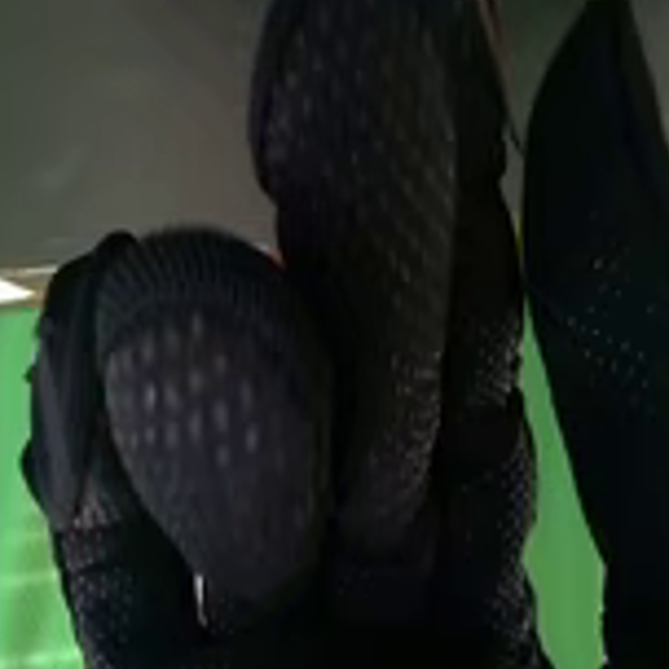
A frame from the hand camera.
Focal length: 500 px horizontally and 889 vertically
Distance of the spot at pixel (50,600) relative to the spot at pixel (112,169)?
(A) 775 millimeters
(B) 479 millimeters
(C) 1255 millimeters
(C) 1255 millimeters
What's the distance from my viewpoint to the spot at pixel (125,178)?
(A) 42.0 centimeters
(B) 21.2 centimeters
(B) 21.2 centimeters
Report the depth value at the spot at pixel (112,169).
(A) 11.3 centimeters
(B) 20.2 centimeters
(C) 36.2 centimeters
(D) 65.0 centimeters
(B) 20.2 centimeters
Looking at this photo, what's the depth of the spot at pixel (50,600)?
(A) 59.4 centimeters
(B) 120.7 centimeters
(B) 120.7 centimeters
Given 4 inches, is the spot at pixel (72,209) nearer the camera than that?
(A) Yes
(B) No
(B) No
